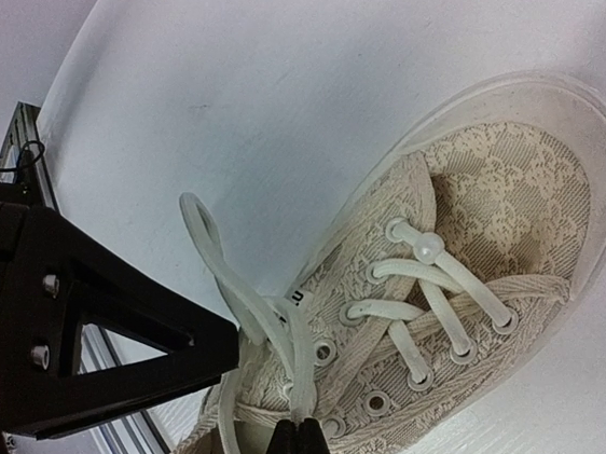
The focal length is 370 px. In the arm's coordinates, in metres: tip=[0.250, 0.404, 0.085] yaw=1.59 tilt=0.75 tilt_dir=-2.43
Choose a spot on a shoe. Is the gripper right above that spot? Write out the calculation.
Shoe: at (413, 356)
Spot straight below the gripper: (339, 408)
Gap right in the picture ≈ 0.022 m
Gap up in the picture ≈ 0.018 m
Picture right, in the arm's axes = (cos(yaw), sin(yaw)) = (cos(1.59), sin(1.59)) = (-0.019, 1.000)
Picture up, in the arm's axes = (-sin(yaw), cos(yaw)) = (-1.000, -0.019)
Move = gap right × picture right + gap up × picture up = 0.022 × (-0.019, 1.000) + 0.018 × (-1.000, -0.019) = (-0.018, 0.022) m
New position = tip + move = (0.250, 0.404) + (-0.018, 0.022) = (0.232, 0.426) m
Distance to move = √((-0.018)² + 0.022²) = 0.028 m
Lined up (within 0.02 m)? 0.028 ≥ 0.02, so no
